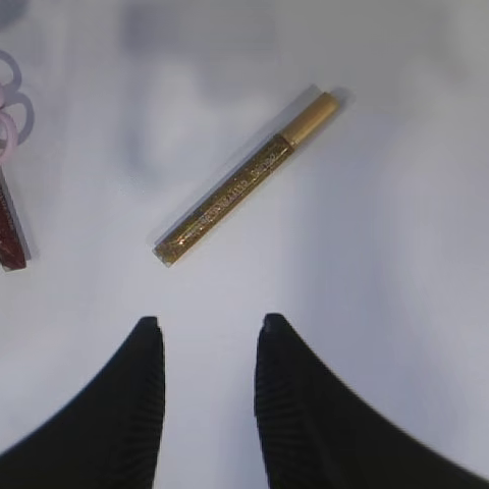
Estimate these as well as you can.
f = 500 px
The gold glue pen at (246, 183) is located 16.2 centimeters from the end effector's fingertips.
